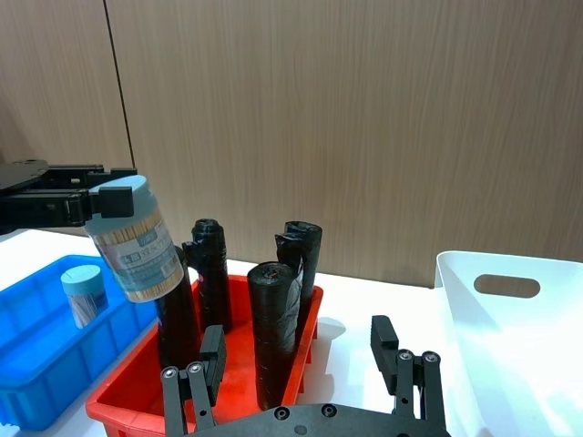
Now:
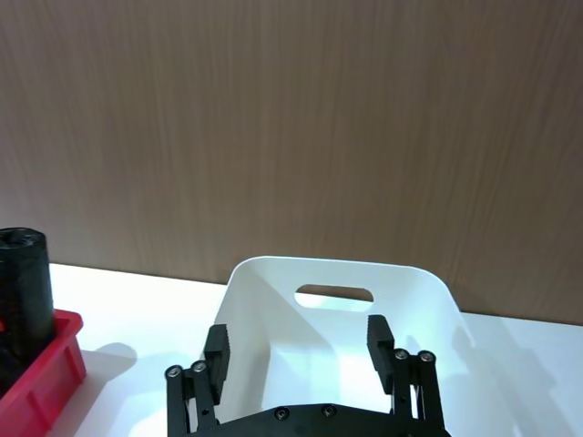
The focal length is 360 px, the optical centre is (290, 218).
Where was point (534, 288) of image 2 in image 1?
out of view
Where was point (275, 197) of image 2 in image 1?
[444, 211]
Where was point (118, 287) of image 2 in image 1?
hidden
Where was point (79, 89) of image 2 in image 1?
[302, 133]
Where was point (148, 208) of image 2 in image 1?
[337, 220]
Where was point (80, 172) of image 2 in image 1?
[288, 192]
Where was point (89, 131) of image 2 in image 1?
[302, 162]
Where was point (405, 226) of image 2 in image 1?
[556, 236]
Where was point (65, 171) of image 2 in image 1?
[276, 191]
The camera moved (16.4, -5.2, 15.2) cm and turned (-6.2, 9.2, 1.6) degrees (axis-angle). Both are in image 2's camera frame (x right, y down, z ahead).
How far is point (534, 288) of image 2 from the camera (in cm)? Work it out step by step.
In image 1: out of view, so can't triangulate
Depth: about 43.2 cm
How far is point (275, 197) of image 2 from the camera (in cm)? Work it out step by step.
In image 1: (444, 211)
Lens distortion: small
Corrected for the turn = (444, 211) rotated by (6.2, -9.2, -1.6) degrees = (380, 170)
Parallax in x = 380 - 275 = 105 px
Pixels from centre = 380 - 290 = 90 px
Depth = (focal length * move right - pixels from centre * move ahead) / parallax = (360 * 16.4 - 90 * 15.2) / 105 = (5904 - 1368) / 105 = 4536 / 105 = 43.2 cm
